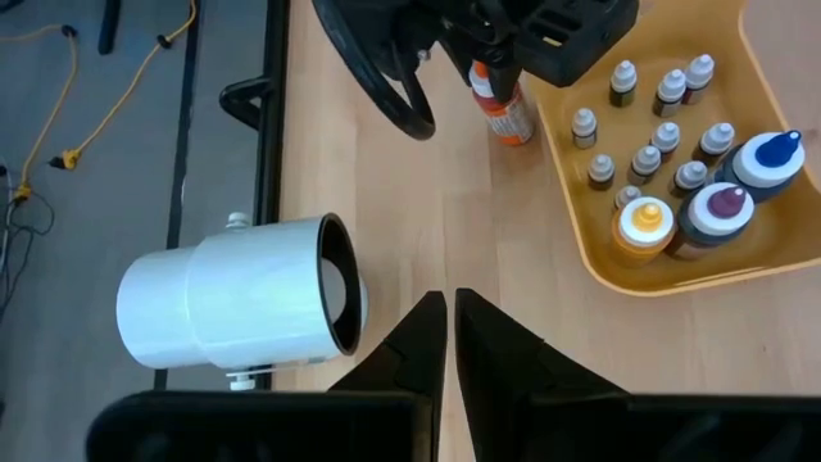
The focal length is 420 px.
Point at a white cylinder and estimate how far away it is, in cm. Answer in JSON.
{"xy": [244, 315], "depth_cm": 27.0}
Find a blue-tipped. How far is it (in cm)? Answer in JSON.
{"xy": [774, 154], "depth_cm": 21.9}
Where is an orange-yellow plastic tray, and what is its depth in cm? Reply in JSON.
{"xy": [688, 27], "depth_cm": 30.5}
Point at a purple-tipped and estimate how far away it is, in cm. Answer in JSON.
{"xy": [725, 203], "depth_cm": 22.0}
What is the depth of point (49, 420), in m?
1.752
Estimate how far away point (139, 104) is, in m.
1.998
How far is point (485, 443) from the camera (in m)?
0.078
